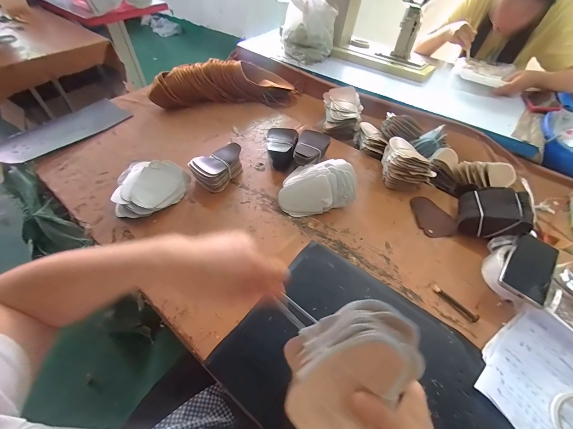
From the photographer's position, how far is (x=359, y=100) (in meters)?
0.891

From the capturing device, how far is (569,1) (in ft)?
2.984

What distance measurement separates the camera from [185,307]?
483 millimetres

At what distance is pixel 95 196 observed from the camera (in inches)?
25.36

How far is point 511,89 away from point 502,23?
24.2cm

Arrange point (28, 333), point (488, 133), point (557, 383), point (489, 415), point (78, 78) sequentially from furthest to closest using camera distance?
point (78, 78)
point (488, 133)
point (557, 383)
point (489, 415)
point (28, 333)

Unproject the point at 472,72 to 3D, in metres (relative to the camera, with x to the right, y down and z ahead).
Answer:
(0.708, -0.542, 0.980)

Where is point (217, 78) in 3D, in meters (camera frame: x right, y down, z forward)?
(-0.250, -0.492, 0.926)

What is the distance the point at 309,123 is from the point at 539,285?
75.0 cm

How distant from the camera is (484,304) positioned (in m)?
0.510

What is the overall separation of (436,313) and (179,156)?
734mm

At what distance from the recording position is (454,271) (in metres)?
0.556

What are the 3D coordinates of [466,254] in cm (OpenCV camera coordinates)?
(40.5, 9.0, 57.8)

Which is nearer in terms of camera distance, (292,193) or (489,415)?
(489,415)

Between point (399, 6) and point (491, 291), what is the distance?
182.8cm

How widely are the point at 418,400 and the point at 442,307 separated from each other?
0.887 ft

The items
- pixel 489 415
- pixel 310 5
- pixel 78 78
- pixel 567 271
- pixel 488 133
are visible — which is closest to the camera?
pixel 489 415

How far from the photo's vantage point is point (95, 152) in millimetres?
750

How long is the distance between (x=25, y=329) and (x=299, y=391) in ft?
0.978

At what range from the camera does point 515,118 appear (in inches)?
33.45

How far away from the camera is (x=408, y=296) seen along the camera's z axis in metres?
0.512

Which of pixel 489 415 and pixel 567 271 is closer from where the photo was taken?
pixel 489 415
